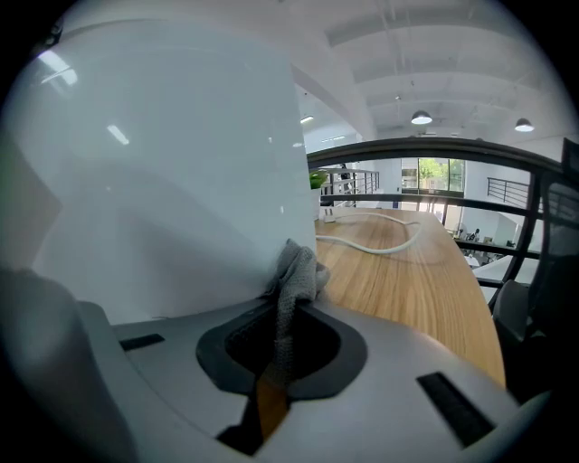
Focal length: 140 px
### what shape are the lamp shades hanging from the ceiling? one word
dome

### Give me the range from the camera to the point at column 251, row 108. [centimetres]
7.1 centimetres

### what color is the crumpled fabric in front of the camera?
grey

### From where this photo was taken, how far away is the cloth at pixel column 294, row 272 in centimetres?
10.6 centimetres

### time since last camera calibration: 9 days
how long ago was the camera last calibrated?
9 days

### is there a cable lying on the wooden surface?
yes, a white one

